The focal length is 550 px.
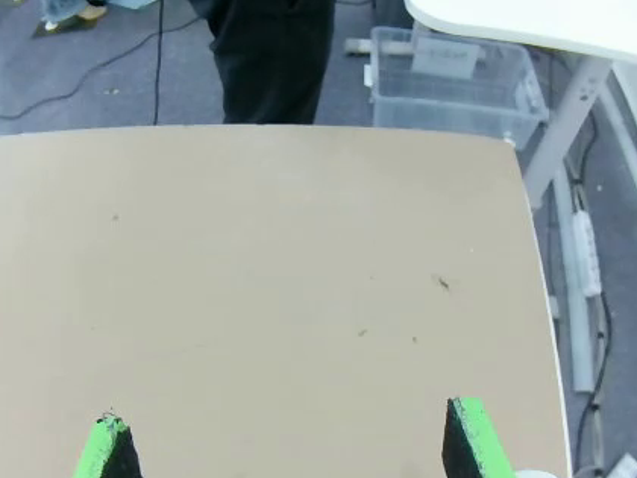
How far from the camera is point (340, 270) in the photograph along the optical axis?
0.362 metres

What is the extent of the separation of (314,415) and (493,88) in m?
1.696

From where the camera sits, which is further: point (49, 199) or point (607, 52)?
point (607, 52)

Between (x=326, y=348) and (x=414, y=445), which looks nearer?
(x=414, y=445)

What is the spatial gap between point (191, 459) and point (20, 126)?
1.689 m

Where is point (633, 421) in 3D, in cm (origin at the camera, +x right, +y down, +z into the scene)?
(78.7, 42.8, 115.8)

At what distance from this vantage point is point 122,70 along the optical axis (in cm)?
174.2

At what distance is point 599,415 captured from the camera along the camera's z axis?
117.3 centimetres

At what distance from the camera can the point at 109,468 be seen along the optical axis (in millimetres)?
105

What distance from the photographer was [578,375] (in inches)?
48.53

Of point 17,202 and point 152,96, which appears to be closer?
point 17,202

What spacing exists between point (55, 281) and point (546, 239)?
1385 mm

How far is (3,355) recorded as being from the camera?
0.322m

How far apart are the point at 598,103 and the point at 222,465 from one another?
1.958 metres

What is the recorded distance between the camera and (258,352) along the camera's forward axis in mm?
330

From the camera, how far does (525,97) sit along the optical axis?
1.638 metres

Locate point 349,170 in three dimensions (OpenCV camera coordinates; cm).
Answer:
(2.3, -5.1, 41.0)

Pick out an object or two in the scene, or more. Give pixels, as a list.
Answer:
- clear plastic bin (448, 76)
